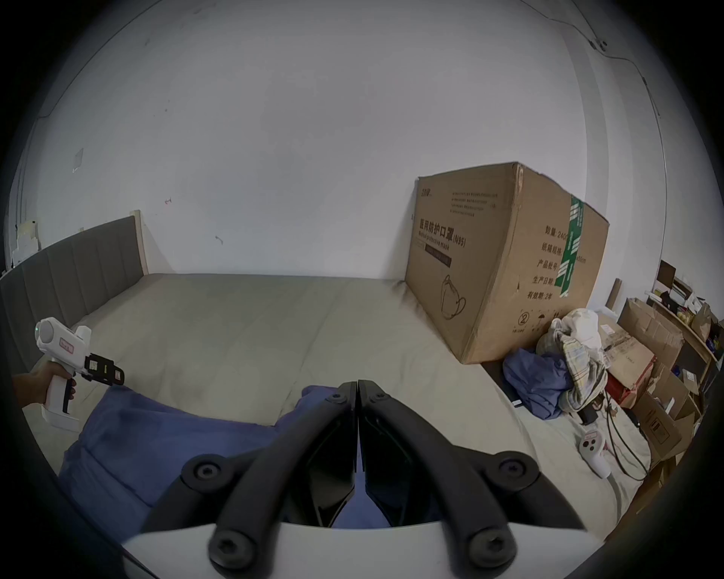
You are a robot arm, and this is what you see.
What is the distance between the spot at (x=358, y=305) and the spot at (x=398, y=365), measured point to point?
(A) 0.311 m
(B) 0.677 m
(A) 0.311 m
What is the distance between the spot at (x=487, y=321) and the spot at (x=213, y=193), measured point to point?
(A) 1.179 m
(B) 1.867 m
(A) 1.179 m
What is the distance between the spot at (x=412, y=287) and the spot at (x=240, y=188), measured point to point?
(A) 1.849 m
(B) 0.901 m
(B) 0.901 m
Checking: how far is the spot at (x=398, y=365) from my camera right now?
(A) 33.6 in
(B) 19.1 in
(B) 19.1 in
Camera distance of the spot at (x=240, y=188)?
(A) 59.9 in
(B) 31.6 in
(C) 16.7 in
(B) 31.6 in
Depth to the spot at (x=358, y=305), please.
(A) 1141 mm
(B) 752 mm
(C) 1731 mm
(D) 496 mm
(B) 752 mm
